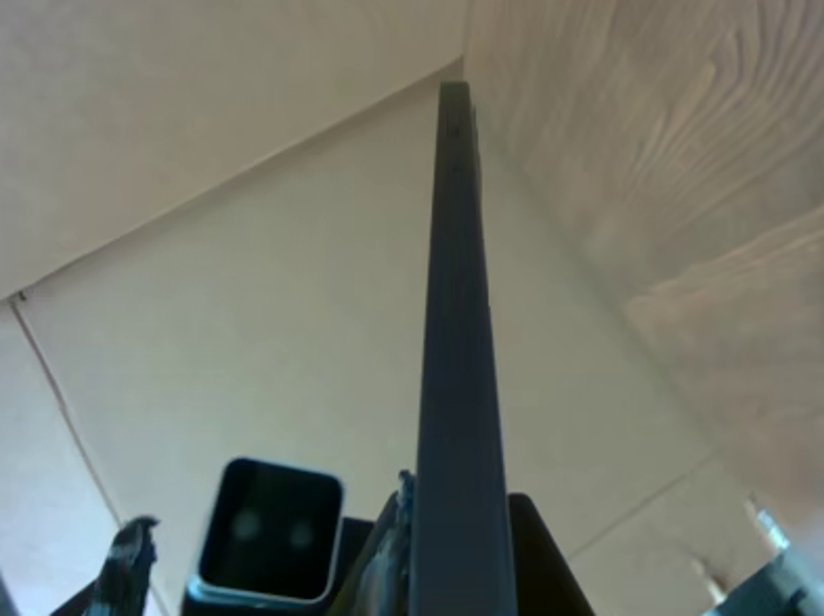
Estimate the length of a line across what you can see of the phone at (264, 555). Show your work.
Physical span ≈ 4.3 cm
Opposite edges: (256, 606), (280, 466)
Span in pixels = sqrt((280 - 256)^2 + (606 - 466)^2) = 142 px
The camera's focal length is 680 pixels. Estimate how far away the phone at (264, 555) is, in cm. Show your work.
Depth = focal length * physical span / span in pixels = 680 * 4.3 / 142 = 20.6 cm
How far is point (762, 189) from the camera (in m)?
0.489
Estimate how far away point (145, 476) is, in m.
0.795
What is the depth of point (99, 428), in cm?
79.1
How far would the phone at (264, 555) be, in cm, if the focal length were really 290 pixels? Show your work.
Depth = focal length * physical span / span in pixels = 290 * 4.3 / 142 = 8.8 cm
